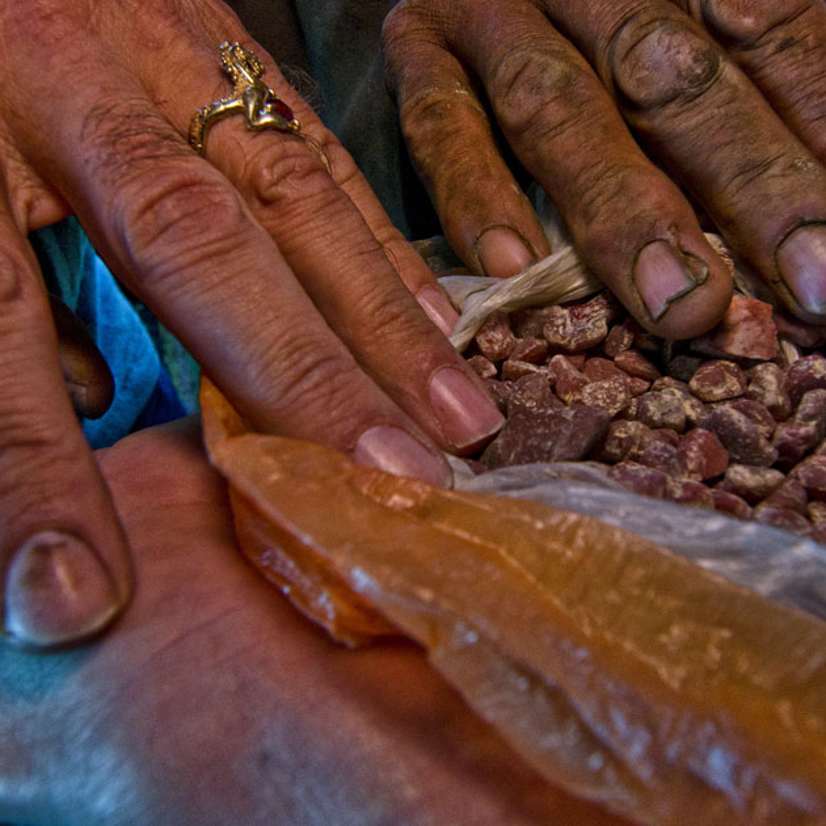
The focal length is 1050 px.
Estimate depth: the rough red stone at <547, 435>. (in cm) Round it. It's about 23 centimeters away.
The gold ring width, in cm? Round it. 2 centimeters, roughly.
At what distance from the camera does the pile of pink gemstone appear, in cm? Round it. Somewhere near 24 centimeters.
longest dimension the rough red stone at <547, 435>
(in cm) Round it. Approximately 3 centimeters.
What's the spatial distance between the rough red stone at <547, 435> and the gold ring at <244, 100>, in cm? Round it. approx 11 centimeters
